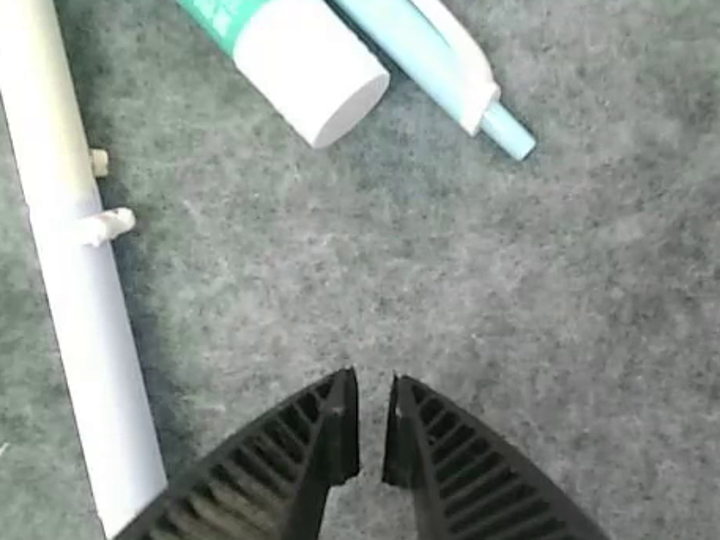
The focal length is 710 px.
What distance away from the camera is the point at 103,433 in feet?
0.44

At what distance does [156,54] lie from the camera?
149mm

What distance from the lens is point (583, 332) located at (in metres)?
0.14

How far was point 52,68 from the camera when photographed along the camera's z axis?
146 millimetres

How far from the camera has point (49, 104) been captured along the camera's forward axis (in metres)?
0.14

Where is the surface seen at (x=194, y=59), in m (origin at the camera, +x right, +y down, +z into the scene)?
(-0.033, -0.043, 0.149)

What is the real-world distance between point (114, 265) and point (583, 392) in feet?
0.31

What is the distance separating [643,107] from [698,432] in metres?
0.07

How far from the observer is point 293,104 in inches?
5.20

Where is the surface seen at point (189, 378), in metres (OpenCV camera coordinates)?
(-0.033, 0.021, 0.141)

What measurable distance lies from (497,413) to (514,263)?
1.19 inches

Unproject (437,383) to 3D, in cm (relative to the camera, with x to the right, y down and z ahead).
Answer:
(1.5, 2.2, 13.9)

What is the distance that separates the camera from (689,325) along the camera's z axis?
13.8 centimetres

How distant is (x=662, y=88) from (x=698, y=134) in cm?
1.2

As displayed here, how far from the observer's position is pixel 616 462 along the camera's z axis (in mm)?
136

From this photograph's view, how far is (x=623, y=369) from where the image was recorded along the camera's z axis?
0.14m

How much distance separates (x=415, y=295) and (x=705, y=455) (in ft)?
0.21
